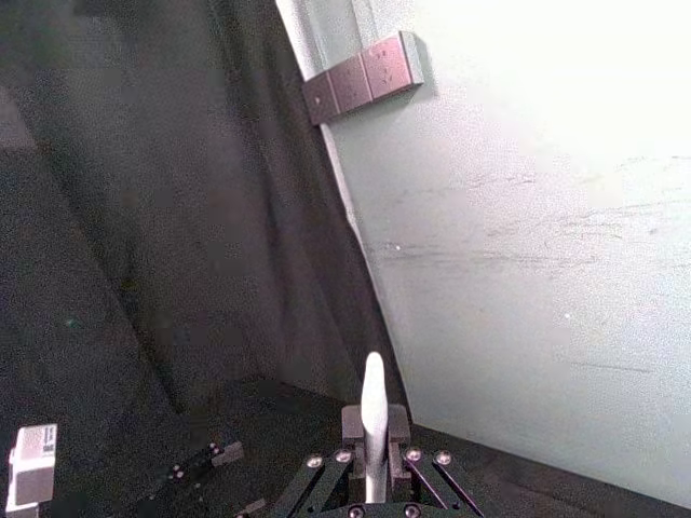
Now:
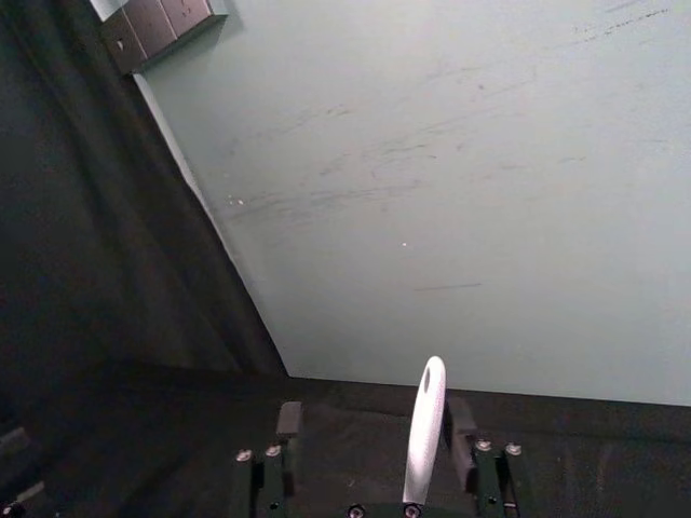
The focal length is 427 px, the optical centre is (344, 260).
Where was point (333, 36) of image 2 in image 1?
[528, 111]
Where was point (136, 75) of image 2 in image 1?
[323, 124]
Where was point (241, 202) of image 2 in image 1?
[398, 247]
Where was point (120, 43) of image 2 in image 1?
[317, 99]
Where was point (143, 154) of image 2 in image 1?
[317, 194]
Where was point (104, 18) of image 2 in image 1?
[307, 78]
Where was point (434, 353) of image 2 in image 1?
[578, 431]
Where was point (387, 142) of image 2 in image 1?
[567, 216]
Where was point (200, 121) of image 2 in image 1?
[374, 170]
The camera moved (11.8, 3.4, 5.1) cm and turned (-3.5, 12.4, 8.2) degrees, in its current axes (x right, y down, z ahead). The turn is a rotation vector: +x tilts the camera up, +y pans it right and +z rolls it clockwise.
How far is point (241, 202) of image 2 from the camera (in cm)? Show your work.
Same point in image 1: (398, 247)
Lens distortion: small
With the camera's turn undone = (398, 247) rotated by (3.5, -12.4, -8.2) degrees = (301, 220)
Parallax in x = 301 − 241 = 60 px
Pixels from centre = 301 − 344 = -43 px
Depth = (focal length × move right − pixels from centre × move ahead) / parallax = (427 × 11.8 − (-43) × 5.1) / 60 = (5038.6 − (-219.3)) / 60 = 5257.9 / 60 = 87.6 cm
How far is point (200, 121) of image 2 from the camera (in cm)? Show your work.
Same point in image 1: (374, 170)
Lens distortion: small
With the camera's turn undone = (374, 170) rotated by (3.5, -12.4, -8.2) degrees = (266, 144)
Parallax in x = 266 − 200 = 66 px
Pixels from centre = 266 − 344 = -78 px
Depth = (focal length × move right − pixels from centre × move ahead) / parallax = (427 × 11.8 − (-78) × 5.1) / 66 = (5038.6 − (-397.8)) / 66 = 5436.4 / 66 = 82.4 cm
